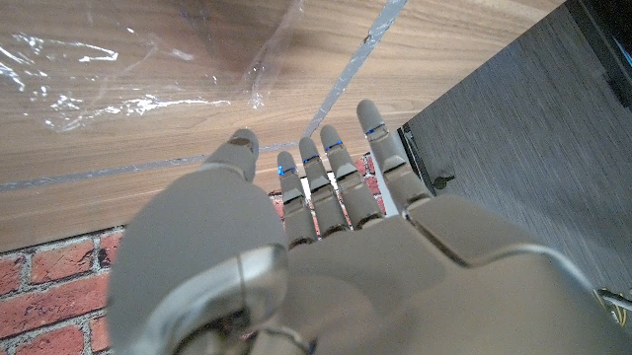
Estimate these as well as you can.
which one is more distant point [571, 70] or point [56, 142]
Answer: point [571, 70]
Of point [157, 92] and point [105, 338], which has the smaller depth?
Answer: point [157, 92]
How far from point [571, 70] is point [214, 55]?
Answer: about 143.2cm
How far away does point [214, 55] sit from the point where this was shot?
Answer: about 16.4cm
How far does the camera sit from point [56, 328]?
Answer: about 39.4cm
